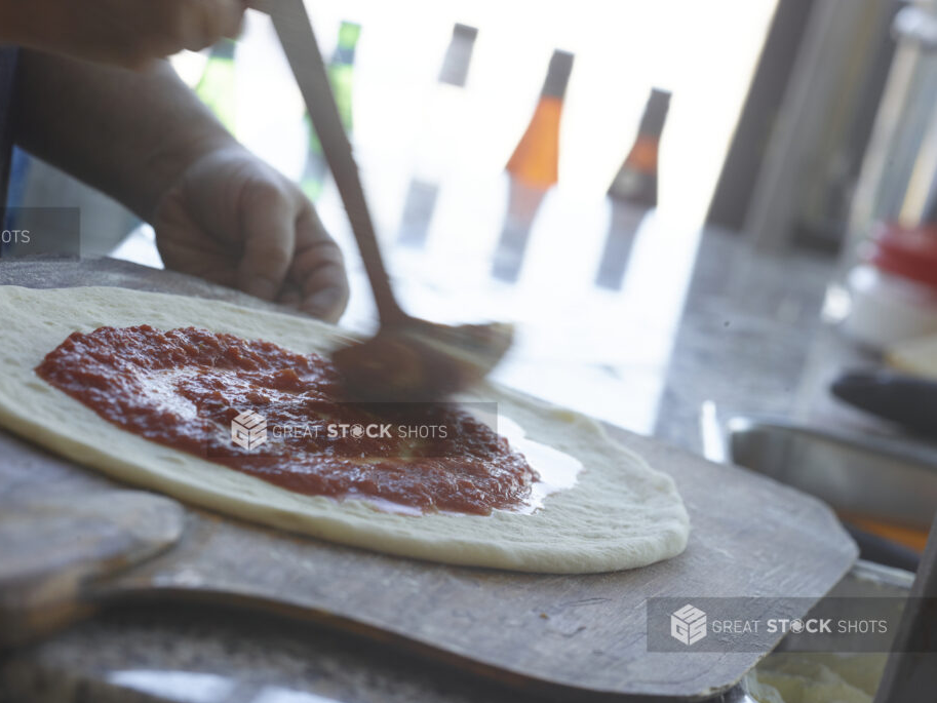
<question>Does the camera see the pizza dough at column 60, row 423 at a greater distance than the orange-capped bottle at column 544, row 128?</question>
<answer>no</answer>
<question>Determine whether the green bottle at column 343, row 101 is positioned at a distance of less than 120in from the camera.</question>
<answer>yes</answer>
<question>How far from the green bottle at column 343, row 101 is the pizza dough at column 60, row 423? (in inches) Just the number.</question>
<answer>28.1</answer>
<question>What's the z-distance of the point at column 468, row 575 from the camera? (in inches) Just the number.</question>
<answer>24.4</answer>
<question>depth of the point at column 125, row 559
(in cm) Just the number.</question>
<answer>55.6</answer>
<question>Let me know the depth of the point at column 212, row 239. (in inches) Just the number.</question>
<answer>34.0</answer>
